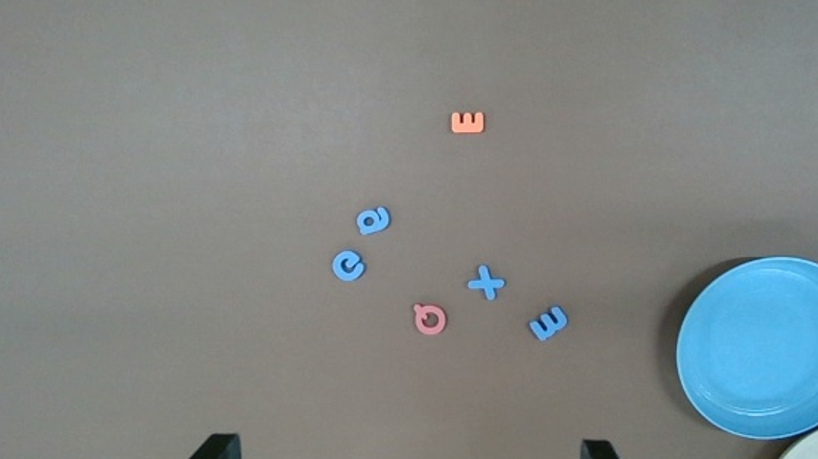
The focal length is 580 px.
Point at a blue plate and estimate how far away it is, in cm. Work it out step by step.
Position in the image: (775, 336)
Endpoints: (773, 257), (773, 437)
Size in the image = 437 - 257 = 180 px
Actual size ~ 19.6 cm
Depth = focal length * actual size / size in the image = 580 * 19.6 / 180 = 63.2 cm
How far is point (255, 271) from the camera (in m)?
0.628
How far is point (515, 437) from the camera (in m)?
0.646
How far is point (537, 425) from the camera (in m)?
0.643
